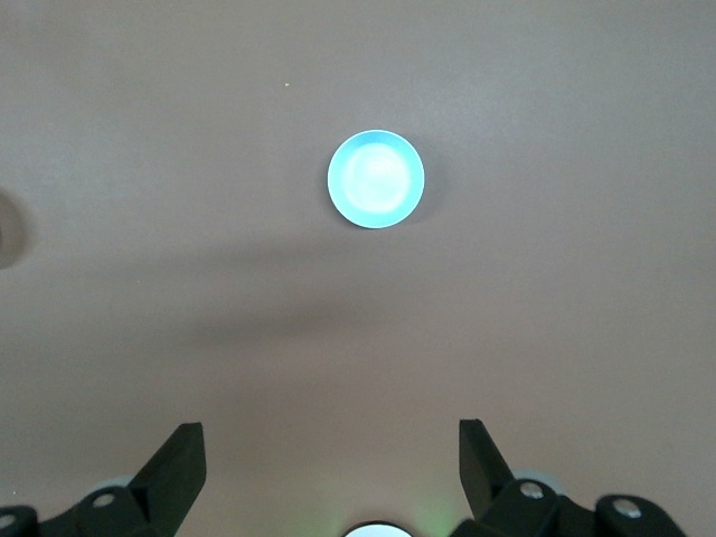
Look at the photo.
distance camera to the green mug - Not in the image
range the blue bowl at (376, 178) to point (450, 24) - 0.21 m
point (544, 425) or point (491, 26) farther away - Point (544, 425)
distance between point (209, 79) and point (129, 140) - 0.14 m
